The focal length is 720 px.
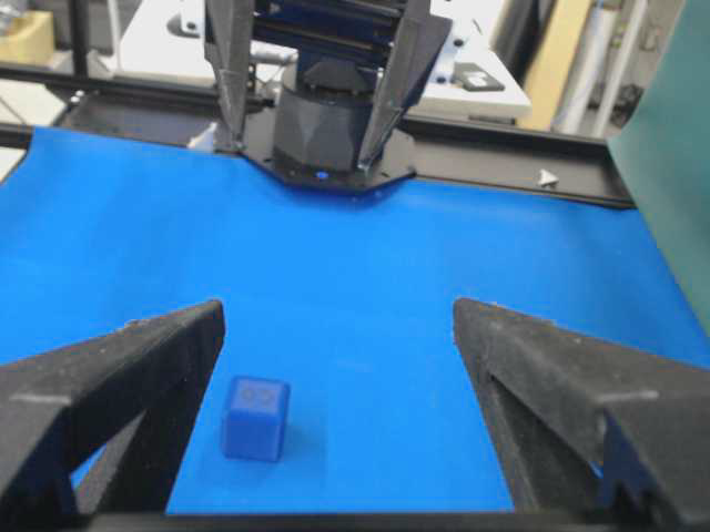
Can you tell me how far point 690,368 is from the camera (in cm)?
10.0

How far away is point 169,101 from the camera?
0.91 m

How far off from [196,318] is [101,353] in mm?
28

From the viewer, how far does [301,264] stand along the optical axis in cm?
65.5

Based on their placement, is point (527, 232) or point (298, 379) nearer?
point (298, 379)

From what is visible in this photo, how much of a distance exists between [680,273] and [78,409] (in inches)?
28.32

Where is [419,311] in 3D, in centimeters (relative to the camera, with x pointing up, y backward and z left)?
(-3.1, -62.5, -5.9)

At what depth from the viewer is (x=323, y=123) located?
0.75m

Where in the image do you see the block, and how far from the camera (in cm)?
[256, 417], 44.6 cm

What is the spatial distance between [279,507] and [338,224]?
331 millimetres

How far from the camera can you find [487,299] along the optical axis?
65.2cm

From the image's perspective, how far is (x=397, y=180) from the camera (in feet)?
2.56

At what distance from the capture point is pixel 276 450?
463 mm

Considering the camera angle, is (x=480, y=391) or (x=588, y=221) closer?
(x=480, y=391)

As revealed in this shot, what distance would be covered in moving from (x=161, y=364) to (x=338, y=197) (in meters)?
0.65

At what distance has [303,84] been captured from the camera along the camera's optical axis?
2.491 ft

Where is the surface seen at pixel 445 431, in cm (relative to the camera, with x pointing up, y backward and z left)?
(-11.3, -52.1, -6.8)

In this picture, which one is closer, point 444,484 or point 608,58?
point 444,484
